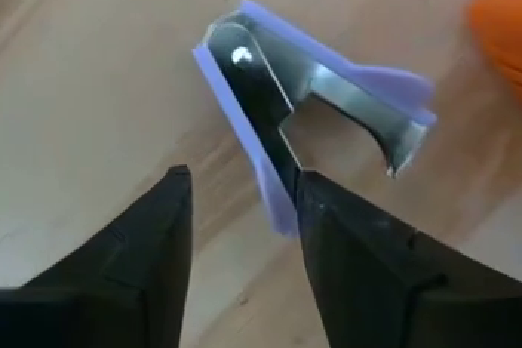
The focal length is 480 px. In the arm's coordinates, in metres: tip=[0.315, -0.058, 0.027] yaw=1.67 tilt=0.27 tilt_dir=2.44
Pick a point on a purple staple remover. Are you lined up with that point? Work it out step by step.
Purple staple remover: pixel (266, 64)
Where the gripper would land: (224, 164)
Offset right in the picture ≈ 0.005 m
Offset up in the picture ≈ 0.028 m
Picture right, in the arm's axes = (cos(yaw), sin(yaw)) = (cos(1.67), sin(1.67)) = (-0.099, 0.995)
Picture up, in the arm's axes = (-sin(yaw), cos(yaw)) = (-0.995, -0.099)
Move = offset right · picture right + offset up · picture up = 0.005 · (-0.099, 0.995) + 0.028 · (-0.995, -0.099) = (-0.028, 0.002) m
Goal = tip + move = (0.315, -0.058) + (-0.028, 0.002) = (0.287, -0.056) m
Length of the move = √((-0.028)² + 0.002²) = 0.028 m
Lined up (within 0.02 m)? 0.028 ≥ 0.02, so no
